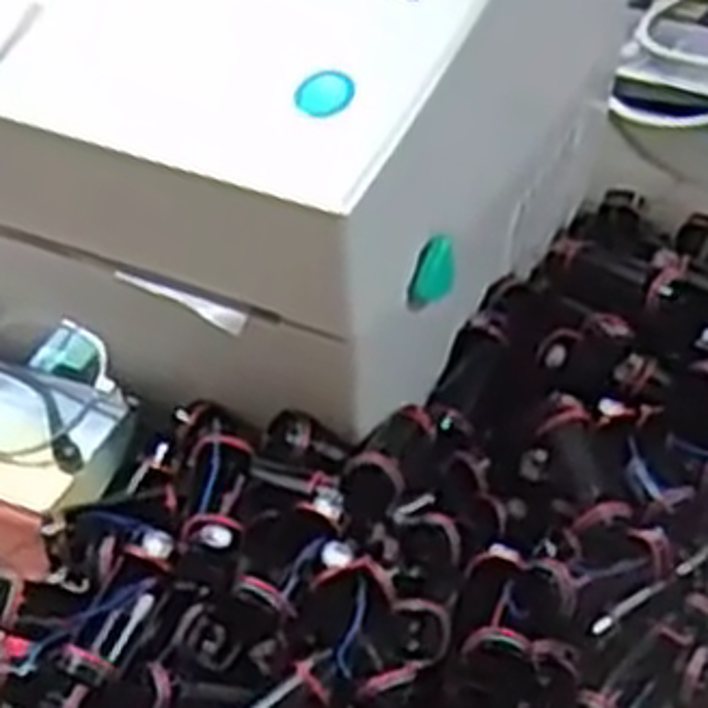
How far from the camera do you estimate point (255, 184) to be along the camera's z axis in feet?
1.470

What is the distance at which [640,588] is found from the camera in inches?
18.41

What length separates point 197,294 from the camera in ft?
1.552

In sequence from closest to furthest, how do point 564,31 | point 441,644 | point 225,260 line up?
point 441,644 → point 225,260 → point 564,31

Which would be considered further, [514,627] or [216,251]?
[216,251]

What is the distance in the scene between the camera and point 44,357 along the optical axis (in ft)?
1.713

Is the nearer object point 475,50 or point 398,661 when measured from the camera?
point 398,661

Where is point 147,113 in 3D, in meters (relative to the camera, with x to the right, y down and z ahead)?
(-0.062, -0.072, 0.470)

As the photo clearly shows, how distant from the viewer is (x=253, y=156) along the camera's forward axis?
451 millimetres

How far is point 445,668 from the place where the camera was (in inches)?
16.57

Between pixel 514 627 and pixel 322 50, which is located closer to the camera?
pixel 514 627

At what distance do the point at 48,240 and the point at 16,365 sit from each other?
5.1cm

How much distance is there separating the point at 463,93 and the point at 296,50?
0.171 ft

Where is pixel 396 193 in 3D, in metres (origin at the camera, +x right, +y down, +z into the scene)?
(0.012, -0.046, 0.451)

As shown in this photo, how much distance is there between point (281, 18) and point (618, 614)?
8.27 inches

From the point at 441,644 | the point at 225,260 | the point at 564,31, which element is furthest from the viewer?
the point at 564,31

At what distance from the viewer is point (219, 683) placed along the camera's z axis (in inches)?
17.06

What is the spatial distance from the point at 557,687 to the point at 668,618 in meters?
0.042

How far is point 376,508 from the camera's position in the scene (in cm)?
47.1

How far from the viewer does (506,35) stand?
485 mm

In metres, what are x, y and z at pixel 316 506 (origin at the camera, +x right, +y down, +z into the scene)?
(-0.011, 0.044, 0.449)

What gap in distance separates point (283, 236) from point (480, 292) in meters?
0.101

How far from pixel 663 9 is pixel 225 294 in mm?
364
